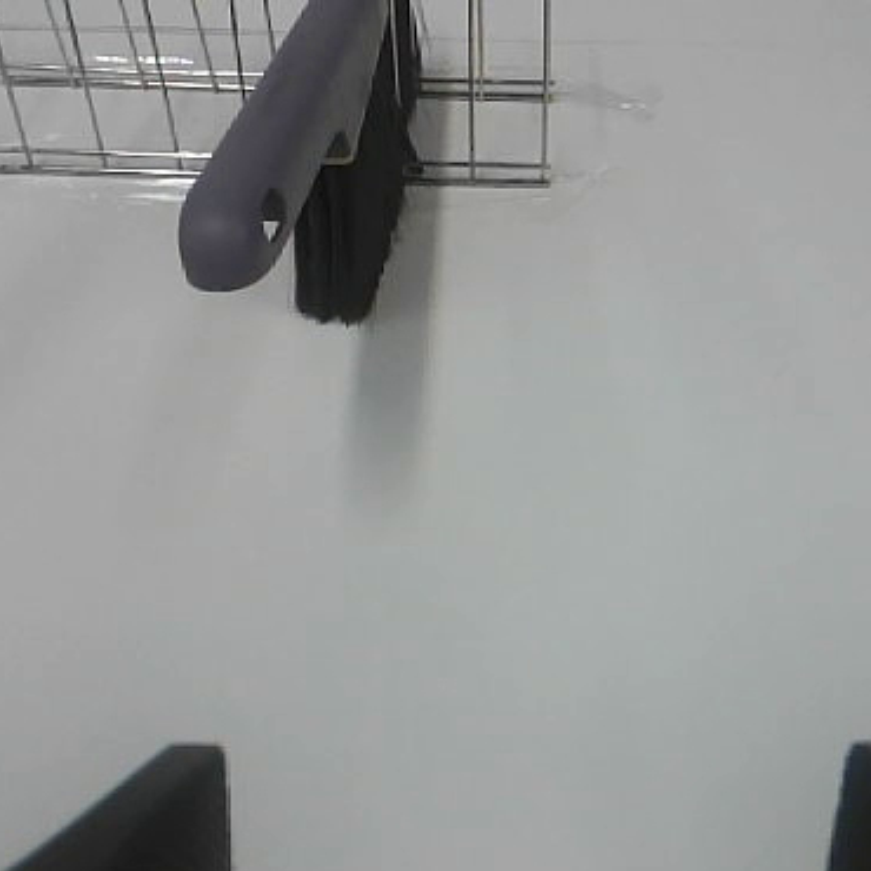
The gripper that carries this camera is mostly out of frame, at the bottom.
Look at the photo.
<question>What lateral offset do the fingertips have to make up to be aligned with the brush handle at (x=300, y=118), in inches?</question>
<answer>2.6 in to the left</answer>
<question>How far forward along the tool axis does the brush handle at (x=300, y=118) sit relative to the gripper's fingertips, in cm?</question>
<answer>29.5 cm</answer>
